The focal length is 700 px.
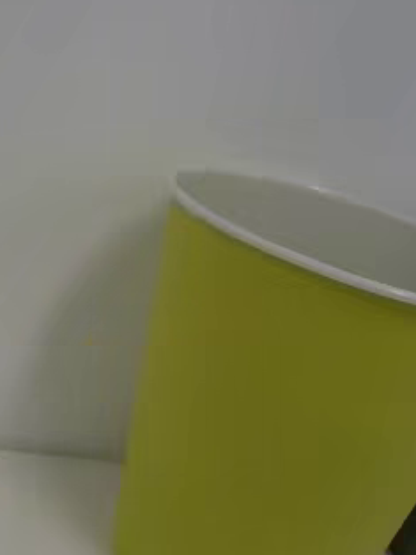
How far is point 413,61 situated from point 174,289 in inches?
9.16

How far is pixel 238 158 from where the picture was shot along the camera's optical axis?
1.472 ft

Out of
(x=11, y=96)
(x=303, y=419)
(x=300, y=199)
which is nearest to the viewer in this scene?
(x=303, y=419)

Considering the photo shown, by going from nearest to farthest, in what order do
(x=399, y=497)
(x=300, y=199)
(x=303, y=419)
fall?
(x=303, y=419) < (x=399, y=497) < (x=300, y=199)

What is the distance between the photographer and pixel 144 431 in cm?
37.3

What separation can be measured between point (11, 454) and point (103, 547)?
10.4cm

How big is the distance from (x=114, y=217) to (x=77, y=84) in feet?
0.267

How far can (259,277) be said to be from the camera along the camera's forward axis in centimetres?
29.2

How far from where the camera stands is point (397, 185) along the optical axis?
19.02 inches

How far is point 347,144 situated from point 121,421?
0.245 meters

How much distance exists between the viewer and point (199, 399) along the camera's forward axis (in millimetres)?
332

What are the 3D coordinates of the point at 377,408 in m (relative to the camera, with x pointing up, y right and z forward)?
(-0.058, 0.075, 0.305)

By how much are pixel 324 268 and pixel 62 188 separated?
8.12 inches

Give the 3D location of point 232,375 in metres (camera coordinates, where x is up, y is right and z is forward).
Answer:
(-0.045, 0.011, 0.316)

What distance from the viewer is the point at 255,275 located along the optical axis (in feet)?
0.964

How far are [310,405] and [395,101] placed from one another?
0.788 ft

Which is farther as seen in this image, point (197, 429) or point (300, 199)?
point (300, 199)

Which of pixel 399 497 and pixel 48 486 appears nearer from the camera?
pixel 399 497

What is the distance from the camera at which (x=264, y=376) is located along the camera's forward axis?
1.012 ft

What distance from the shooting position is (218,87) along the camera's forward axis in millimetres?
431

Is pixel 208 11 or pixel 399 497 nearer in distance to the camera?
pixel 399 497

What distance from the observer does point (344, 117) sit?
0.457 metres

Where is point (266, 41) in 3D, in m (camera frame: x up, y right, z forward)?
(0.138, 0.034, 0.429)
